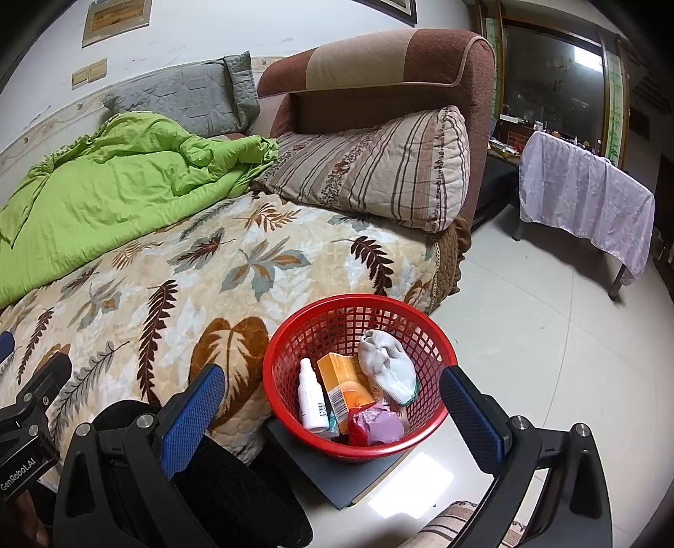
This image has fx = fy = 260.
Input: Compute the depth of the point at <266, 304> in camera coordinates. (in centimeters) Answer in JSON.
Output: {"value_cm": 34.9}
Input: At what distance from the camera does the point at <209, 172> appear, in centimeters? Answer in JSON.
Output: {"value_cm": 66.9}
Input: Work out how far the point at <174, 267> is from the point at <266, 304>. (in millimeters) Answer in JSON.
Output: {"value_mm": 238}
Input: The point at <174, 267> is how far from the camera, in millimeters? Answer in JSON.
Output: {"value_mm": 431}
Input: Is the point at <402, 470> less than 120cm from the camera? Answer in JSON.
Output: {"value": true}
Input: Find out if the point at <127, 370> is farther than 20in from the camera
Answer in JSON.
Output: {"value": false}
